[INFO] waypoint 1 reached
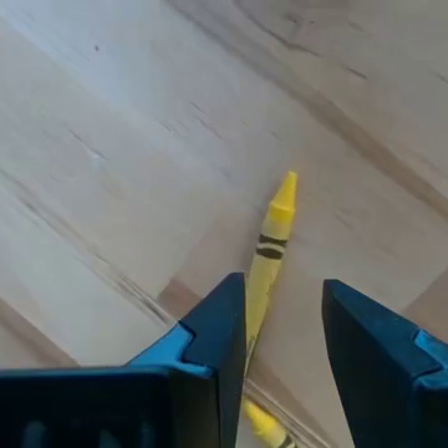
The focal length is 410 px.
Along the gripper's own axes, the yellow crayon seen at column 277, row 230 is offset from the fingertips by 4 mm to the left, 9 mm up and 21 mm forward.
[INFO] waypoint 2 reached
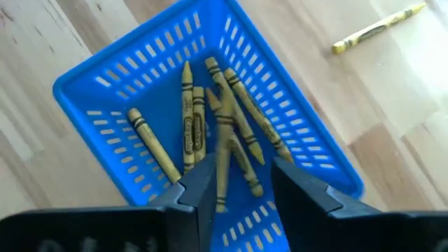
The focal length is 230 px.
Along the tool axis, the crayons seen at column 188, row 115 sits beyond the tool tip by 70 mm.
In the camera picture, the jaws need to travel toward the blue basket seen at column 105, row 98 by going up.
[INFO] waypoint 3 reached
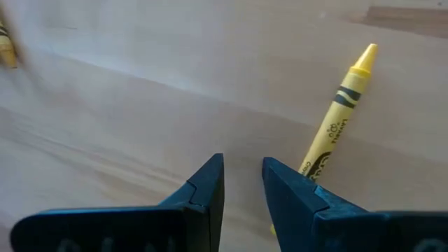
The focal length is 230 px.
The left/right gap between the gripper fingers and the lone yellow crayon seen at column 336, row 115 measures 33 mm to the right.
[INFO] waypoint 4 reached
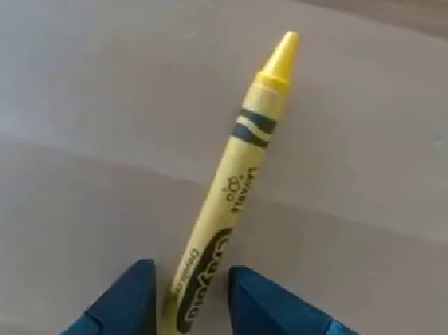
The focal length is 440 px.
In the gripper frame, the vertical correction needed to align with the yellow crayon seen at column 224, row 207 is 20 mm up.
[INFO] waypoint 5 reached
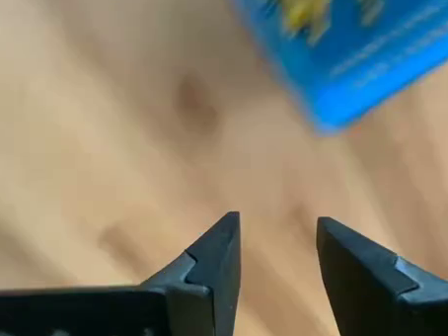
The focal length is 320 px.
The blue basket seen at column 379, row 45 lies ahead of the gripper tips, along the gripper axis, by 90 mm.
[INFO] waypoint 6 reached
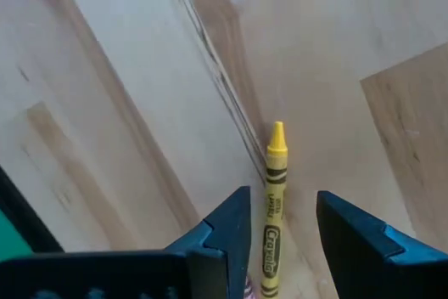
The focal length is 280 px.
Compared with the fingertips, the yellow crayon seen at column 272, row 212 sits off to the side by 7 mm to the left.
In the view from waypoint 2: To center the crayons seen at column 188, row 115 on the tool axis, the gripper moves 40 mm to the left and 2 mm up.
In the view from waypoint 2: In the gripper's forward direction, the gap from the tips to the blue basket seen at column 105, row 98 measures 52 mm.
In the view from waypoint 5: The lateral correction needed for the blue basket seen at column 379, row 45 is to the right.
